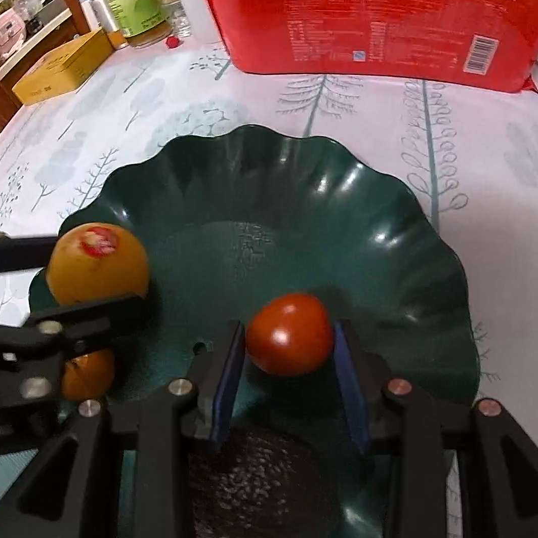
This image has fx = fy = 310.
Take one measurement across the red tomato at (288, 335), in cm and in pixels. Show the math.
Real size ≈ 3.2 cm
Endpoints: (280, 296), (298, 375)
Size in the image = sqrt((298 - 280)^2 + (375 - 296)^2) = 81 px
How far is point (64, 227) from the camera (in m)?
0.160
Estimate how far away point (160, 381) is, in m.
0.135
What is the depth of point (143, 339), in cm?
14.6
